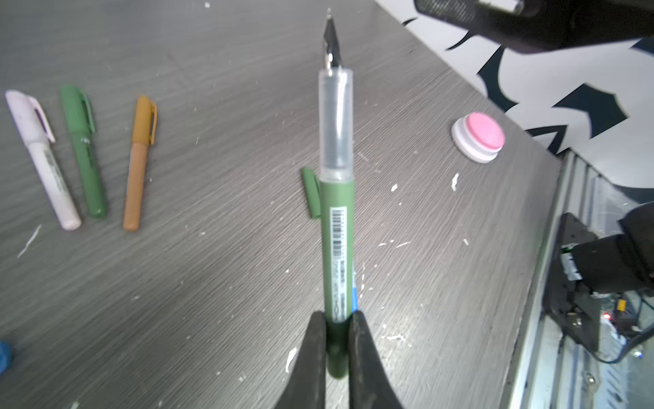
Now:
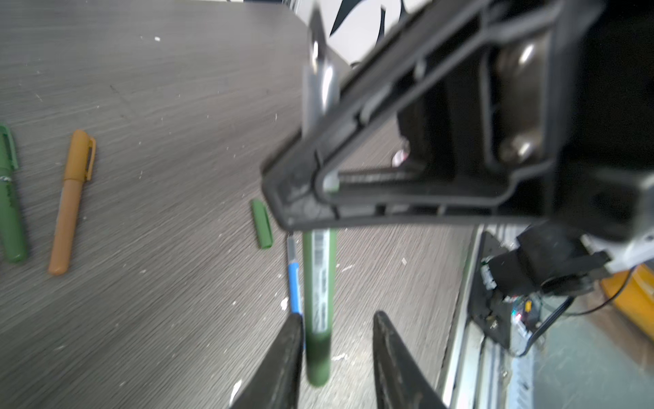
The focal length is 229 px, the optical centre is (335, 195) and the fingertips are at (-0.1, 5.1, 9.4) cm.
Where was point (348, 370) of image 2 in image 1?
[405, 352]
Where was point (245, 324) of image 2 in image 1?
[298, 293]
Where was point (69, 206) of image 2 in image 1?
[137, 168]
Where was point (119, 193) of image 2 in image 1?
[179, 157]
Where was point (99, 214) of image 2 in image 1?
[163, 177]
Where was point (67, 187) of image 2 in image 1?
[135, 150]
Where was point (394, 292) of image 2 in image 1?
[455, 274]
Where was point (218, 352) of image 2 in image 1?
[273, 318]
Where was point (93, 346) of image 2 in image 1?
[162, 300]
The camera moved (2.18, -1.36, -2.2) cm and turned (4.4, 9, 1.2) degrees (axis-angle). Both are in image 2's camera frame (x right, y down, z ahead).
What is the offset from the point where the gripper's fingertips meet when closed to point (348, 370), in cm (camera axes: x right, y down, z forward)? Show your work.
In image 1: (405, 352)
Lens distortion: small
Without the rotation = (405, 352) rotated by (-4.4, -9, -1.2) degrees = (373, 372)
Shift in x = 373 - 348 = 25 px
Pixels from centre = 373 - 335 = 38 px
Depth = (focal length * move right - pixels from centre * move ahead) / shift = (229 * 2.18 - 38 * (-2.2)) / 25 = (499.22 - (-83.6)) / 25 = 582.82 / 25 = 23.3 cm
Right of the camera: about 1.4 cm
Down from the camera: about 16.7 cm
From the fingertips = (right, down, depth) - fingertips = (1.4, 16.7, 23.3) - (-0.1, 5.1, 9.4) = (1.5, 11.6, 13.9) cm
Is that point where the fingertips would close? no
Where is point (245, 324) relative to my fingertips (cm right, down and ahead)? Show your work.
In image 1: (298, 293)
Lens distortion: small
Without the rotation = (298, 293) rotated by (-4.4, -9, -1.2) degrees = (260, 320)
Shift in x = 260 - 245 = 15 px
Pixels from centre = 260 - 335 = -75 px
Depth = (focal length * move right - pixels from centre * move ahead) / shift = (229 * 2.18 - (-75) * (-2.2)) / 15 = (499.22 - 165) / 15 = 334.22 / 15 = 22.3 cm
Right of the camera: about -8.8 cm
Down from the camera: about 11.8 cm
From the fingertips = (right, down, depth) - fingertips = (-8.8, 11.8, 22.3) - (-0.1, 5.1, 9.4) = (-8.7, 6.7, 12.9) cm
Is that point where the fingertips would close? no
